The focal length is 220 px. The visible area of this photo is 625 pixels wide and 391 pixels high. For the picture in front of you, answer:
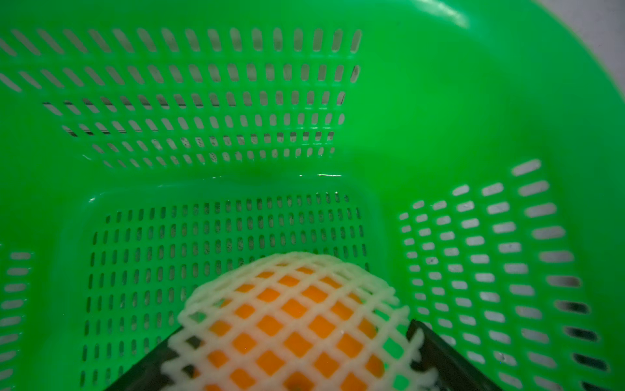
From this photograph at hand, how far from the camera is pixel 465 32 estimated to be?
0.072 m

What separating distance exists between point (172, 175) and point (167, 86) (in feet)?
0.189

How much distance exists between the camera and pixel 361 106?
0.345 feet

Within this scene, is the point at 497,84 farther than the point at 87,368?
No

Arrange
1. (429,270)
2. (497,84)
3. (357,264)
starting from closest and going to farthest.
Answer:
(497,84), (429,270), (357,264)

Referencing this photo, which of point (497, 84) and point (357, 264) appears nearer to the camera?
point (497, 84)

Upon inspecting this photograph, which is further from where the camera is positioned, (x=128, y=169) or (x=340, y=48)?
(x=128, y=169)

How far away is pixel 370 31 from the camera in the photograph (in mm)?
78

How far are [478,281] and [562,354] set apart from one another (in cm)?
2.8

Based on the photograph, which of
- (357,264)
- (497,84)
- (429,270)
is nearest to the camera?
(497,84)

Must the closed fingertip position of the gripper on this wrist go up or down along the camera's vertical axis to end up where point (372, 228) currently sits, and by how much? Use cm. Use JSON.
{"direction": "up", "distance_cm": 3.5}

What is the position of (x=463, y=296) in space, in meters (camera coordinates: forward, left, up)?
(0.098, -0.071, -0.039)

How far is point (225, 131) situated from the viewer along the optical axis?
0.112m

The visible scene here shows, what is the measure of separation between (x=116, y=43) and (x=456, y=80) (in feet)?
0.393

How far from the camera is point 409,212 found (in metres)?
0.122

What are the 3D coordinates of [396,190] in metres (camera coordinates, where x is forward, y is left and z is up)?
(0.125, -0.053, 0.007)

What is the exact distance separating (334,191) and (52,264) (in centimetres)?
16.5

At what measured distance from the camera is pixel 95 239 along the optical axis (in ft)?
0.423

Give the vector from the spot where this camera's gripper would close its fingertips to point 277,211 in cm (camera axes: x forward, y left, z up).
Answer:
(4.5, 1.8, 4.5)

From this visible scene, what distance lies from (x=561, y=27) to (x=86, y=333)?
0.761ft

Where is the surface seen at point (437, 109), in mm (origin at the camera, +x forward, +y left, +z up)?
(89, -54, 36)

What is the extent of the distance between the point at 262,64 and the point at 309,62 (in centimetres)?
1.9

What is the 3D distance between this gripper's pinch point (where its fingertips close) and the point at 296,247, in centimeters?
4.8

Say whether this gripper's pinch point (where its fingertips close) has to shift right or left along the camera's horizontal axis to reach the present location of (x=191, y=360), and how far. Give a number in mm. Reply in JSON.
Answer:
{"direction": "left", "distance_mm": 36}

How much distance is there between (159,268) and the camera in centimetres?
13.0

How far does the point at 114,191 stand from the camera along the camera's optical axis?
5.24 inches

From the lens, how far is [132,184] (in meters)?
0.133
